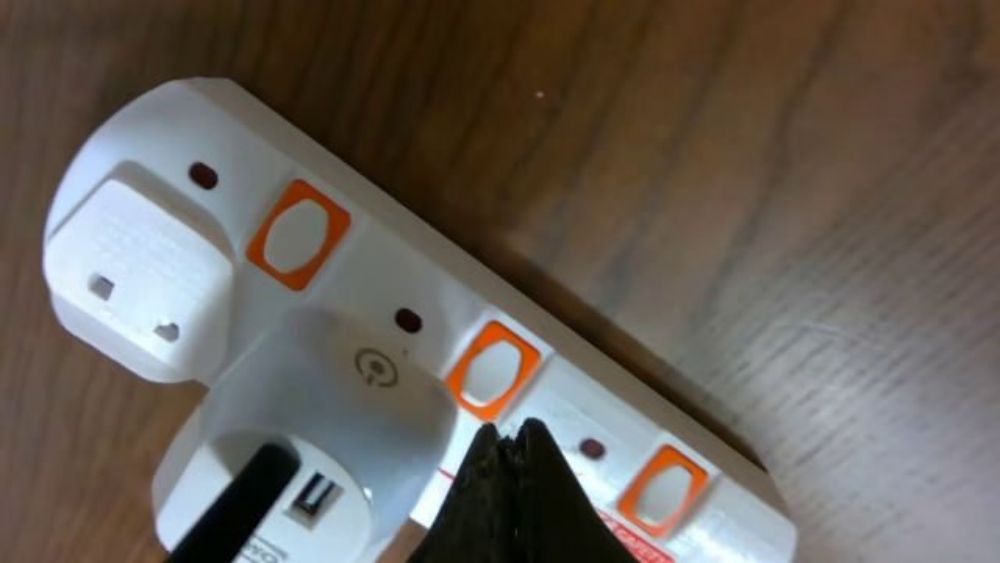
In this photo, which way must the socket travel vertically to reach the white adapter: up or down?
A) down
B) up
A) down
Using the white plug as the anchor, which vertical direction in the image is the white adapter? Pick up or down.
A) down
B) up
A) down
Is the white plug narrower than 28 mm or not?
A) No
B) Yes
A) No
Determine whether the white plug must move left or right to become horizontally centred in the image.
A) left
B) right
B) right
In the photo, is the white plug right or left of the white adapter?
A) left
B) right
A) left
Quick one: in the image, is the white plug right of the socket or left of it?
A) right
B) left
B) left
